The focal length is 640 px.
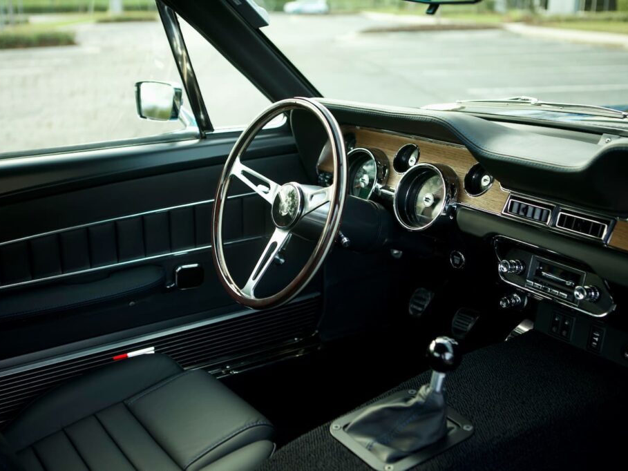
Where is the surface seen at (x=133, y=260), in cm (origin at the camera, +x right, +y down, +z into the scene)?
(-60, 8, 209)

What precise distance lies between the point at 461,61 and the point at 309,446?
5647 mm

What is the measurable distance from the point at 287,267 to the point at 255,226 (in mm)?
214

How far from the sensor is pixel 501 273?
185cm

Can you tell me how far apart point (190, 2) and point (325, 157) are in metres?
0.69

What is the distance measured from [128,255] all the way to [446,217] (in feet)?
3.37

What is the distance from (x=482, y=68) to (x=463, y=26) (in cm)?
148

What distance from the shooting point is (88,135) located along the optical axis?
2.24 m

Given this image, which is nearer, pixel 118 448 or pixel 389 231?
pixel 118 448

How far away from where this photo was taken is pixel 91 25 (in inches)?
122

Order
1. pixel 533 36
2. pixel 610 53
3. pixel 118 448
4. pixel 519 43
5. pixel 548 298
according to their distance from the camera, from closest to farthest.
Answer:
pixel 118 448 → pixel 548 298 → pixel 610 53 → pixel 533 36 → pixel 519 43

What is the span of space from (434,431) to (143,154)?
1.33m

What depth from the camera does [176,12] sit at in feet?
6.73

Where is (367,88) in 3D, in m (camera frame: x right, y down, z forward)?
(0.39, -1.09, 4.70)

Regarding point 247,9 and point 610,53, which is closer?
point 247,9

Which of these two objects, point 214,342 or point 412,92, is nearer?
point 214,342

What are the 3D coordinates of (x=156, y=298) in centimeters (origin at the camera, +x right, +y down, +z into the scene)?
(-53, 21, 214)

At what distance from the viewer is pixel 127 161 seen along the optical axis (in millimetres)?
2066

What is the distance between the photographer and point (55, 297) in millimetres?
1931

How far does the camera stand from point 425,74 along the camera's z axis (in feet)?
18.8

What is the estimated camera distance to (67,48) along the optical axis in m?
3.49

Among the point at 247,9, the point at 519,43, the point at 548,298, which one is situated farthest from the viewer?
the point at 519,43

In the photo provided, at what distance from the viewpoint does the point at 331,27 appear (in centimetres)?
687
